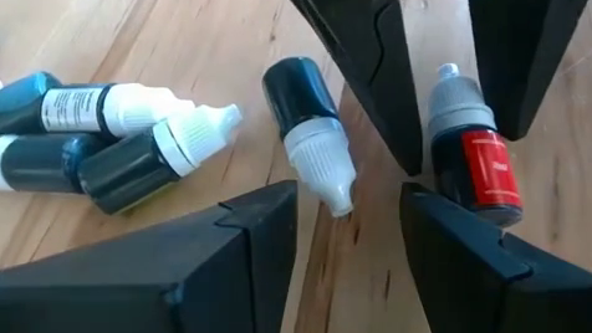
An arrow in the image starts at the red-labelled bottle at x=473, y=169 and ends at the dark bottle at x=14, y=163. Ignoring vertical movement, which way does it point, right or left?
left
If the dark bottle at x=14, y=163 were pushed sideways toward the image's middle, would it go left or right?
right
